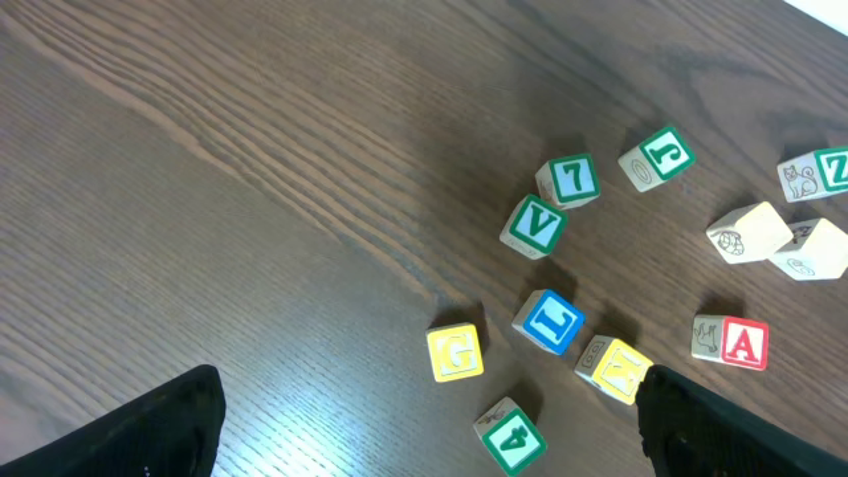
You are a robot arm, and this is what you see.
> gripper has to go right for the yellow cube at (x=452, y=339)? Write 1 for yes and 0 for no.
1
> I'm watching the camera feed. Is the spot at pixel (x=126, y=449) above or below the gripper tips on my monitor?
below
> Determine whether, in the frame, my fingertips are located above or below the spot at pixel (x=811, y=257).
below
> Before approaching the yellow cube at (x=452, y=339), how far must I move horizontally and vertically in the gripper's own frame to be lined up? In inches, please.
0.6 inches to the right, 3.9 inches down
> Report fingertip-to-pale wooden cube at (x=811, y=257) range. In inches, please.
12.4 inches
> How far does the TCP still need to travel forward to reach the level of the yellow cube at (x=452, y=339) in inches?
5.4 inches
